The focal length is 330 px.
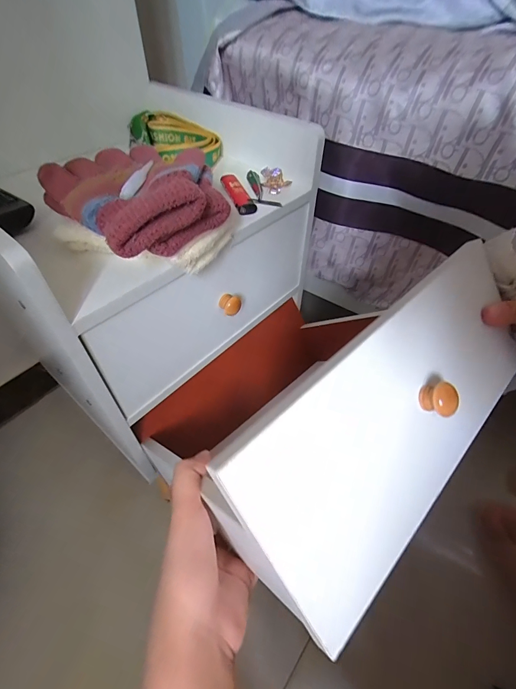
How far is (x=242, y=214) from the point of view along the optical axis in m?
0.34

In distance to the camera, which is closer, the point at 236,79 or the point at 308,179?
the point at 308,179

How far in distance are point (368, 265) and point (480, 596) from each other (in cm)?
54.4

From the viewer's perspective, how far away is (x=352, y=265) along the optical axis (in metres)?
0.51

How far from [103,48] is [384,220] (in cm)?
41.5

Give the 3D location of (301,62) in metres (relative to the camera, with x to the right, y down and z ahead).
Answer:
(0.053, -0.341, 0.405)

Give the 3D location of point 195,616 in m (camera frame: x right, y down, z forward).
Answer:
(-0.035, 0.151, 0.186)

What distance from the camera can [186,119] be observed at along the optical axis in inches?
17.59

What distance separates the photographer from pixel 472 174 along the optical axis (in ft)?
1.20

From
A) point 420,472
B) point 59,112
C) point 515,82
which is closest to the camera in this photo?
point 420,472

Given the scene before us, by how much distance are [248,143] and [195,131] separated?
0.282ft

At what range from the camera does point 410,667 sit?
0.48 meters

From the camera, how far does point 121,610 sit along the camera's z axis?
1.634 ft

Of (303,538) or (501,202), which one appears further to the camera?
(501,202)

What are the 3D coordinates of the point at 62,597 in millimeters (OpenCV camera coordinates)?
(-282, 365, 482)

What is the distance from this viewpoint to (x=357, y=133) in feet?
1.31

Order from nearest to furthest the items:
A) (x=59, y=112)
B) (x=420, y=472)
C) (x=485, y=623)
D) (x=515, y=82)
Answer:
(x=420, y=472) < (x=515, y=82) < (x=59, y=112) < (x=485, y=623)

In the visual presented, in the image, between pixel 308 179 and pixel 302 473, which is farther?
pixel 308 179

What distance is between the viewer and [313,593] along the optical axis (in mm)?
172

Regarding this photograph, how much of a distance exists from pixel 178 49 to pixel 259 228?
1.361ft

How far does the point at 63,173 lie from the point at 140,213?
12.5cm

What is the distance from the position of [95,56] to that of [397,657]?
916 millimetres

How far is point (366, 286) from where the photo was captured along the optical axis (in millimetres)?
548
